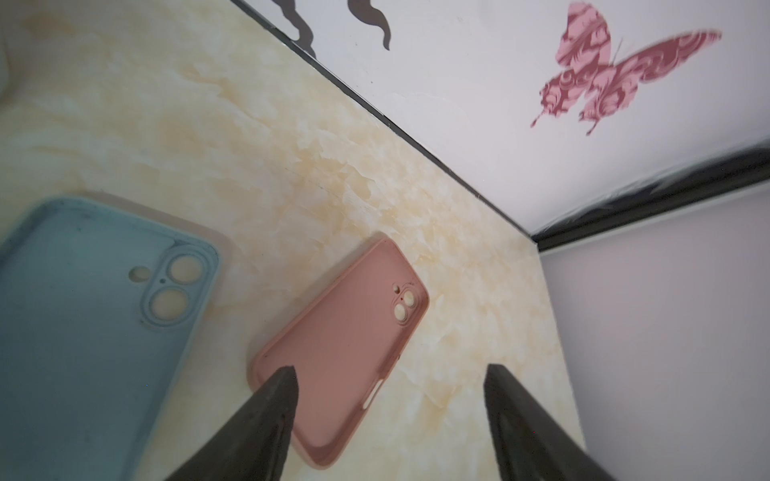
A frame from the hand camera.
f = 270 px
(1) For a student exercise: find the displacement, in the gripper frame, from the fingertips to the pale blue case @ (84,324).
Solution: Estimate: 131 mm to the left, 1 mm up and 27 mm forward.
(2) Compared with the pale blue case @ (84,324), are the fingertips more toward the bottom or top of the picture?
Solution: The fingertips are nearer the bottom of the picture than the pale blue case @ (84,324).
